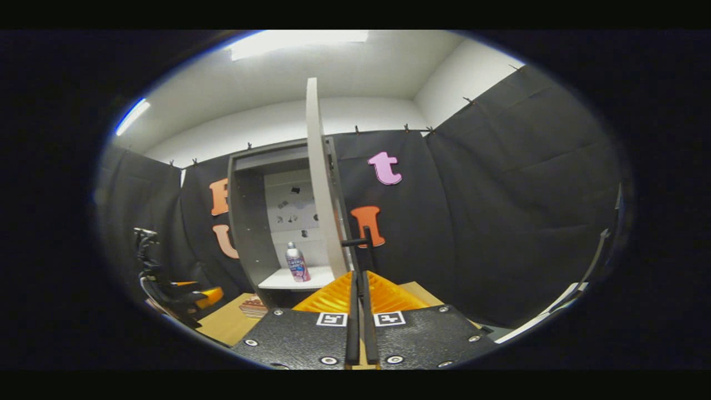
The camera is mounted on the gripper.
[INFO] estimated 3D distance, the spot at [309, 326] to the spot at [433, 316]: 6 centimetres
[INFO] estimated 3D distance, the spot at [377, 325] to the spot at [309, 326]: 3 centimetres
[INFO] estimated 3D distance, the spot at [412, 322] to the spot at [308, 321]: 5 centimetres
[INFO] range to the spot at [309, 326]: 6 centimetres
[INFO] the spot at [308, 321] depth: 6 centimetres
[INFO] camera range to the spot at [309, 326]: 6 centimetres
